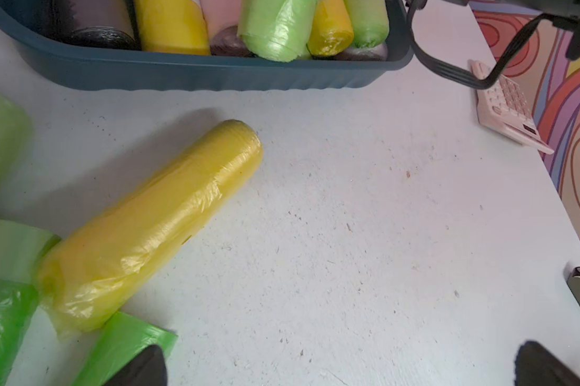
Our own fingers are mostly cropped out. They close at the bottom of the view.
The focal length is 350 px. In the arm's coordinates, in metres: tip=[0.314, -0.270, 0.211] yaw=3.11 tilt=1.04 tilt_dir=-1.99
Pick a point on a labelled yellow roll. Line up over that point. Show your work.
Labelled yellow roll: pixel (330, 38)
Where the gripper would land: (185, 356)
Error right in the picture ≈ 0.066 m
Error up in the picture ≈ 0.236 m
Picture right, in the arm's axes = (cos(yaw), sin(yaw)) = (cos(3.11), sin(3.11)) = (-1.000, 0.032)
Picture up, in the arm's axes = (-sin(yaw), cos(yaw)) = (-0.032, -1.000)
Move = error right × picture right + error up × picture up = 0.066 × (-1.000, 0.032) + 0.236 × (-0.032, -1.000) = (-0.074, -0.234) m
Target = tip + move = (0.314, -0.270) + (-0.074, -0.234) = (0.240, -0.504) m
Distance to move = √((-0.074)² + (-0.234)²) = 0.245 m
Lined up before moving (within 0.02 m)? 0.245 ≥ 0.02, so no
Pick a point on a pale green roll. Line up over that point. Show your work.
Pale green roll: pixel (368, 10)
Where the gripper would land: (185, 356)
Error right in the picture ≈ 0.101 m
Error up in the picture ≈ 0.278 m
Picture right, in the arm's axes = (cos(yaw), sin(yaw)) = (cos(3.11), sin(3.11)) = (-1.000, 0.032)
Picture up, in the arm's axes = (-sin(yaw), cos(yaw)) = (-0.032, -1.000)
Move = error right × picture right + error up × picture up = 0.101 × (-1.000, 0.032) + 0.278 × (-0.032, -1.000) = (-0.110, -0.275) m
Target = tip + move = (0.314, -0.270) + (-0.110, -0.275) = (0.204, -0.545) m
Distance to move = √((-0.110)² + (-0.275)²) = 0.296 m
Lined up before moving (within 0.02 m)? 0.296 ≥ 0.02, so no
